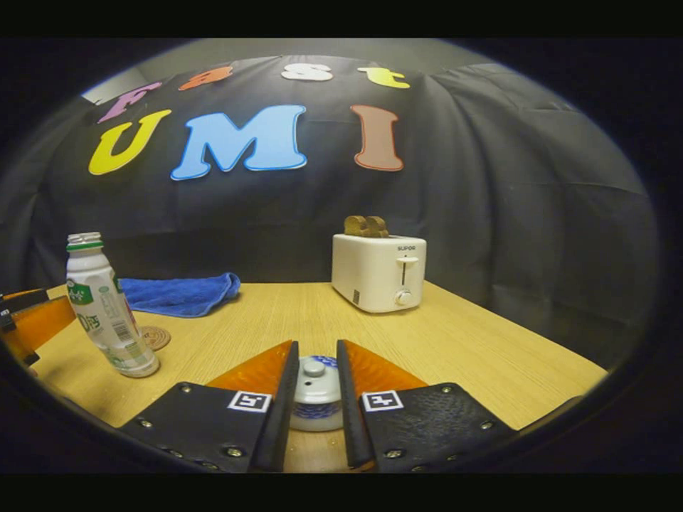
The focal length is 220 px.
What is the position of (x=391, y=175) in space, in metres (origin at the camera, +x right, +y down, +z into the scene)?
(0.154, -0.265, 0.568)

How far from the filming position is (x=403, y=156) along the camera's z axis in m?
0.566

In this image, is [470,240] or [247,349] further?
[470,240]

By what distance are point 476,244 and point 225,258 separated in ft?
2.301

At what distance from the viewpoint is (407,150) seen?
1.850 feet

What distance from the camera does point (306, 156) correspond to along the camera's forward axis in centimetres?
49.0

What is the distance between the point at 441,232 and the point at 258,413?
0.674 metres

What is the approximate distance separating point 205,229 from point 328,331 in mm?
401

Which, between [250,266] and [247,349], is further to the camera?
[250,266]

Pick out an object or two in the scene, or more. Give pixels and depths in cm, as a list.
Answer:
- small white teapot lid (316, 392): 9.8 cm
- white toaster (378, 272): 38.1 cm

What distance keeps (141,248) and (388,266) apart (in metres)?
0.630

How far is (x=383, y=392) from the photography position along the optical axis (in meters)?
0.069

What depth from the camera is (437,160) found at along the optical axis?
0.583m

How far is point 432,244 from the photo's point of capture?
0.632 m

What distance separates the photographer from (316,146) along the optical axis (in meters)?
0.490

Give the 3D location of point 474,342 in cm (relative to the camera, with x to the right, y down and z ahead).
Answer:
(22.3, 14.5, 26.0)

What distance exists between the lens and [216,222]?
456 mm

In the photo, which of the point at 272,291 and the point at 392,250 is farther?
the point at 272,291
